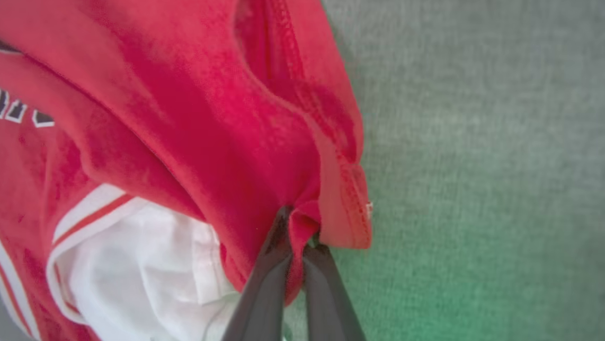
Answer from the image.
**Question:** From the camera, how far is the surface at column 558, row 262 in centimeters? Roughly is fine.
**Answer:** Somewhere near 8 cm.

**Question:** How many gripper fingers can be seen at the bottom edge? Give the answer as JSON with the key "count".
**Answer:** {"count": 2}

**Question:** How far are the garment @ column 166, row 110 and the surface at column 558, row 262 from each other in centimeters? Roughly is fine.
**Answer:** It comes to 14 cm.

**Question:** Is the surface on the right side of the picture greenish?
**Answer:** Yes, the surface on the right looks greenish.

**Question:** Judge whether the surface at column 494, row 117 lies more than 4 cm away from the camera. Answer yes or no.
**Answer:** Yes

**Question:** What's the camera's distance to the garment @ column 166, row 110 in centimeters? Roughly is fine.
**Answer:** 10 cm.

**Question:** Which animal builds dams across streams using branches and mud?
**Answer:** Beavers build dams across streams using branches and mud.

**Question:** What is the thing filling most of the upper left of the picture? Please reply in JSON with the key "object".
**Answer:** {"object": "red fabric garment"}

